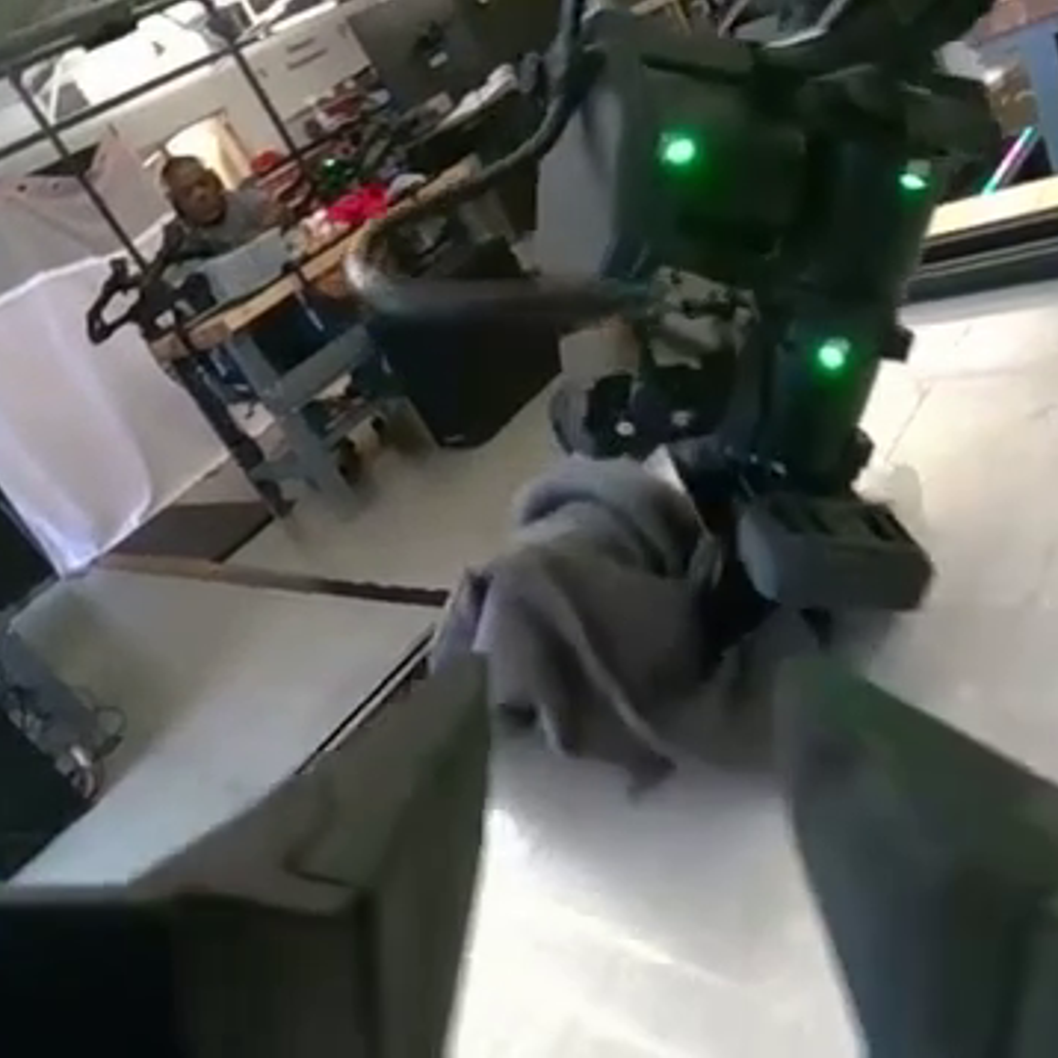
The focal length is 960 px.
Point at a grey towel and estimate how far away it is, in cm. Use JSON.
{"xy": [574, 613], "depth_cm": 32.0}
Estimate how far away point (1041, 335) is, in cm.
51.5
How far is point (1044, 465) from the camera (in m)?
0.420
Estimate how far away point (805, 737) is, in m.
0.095
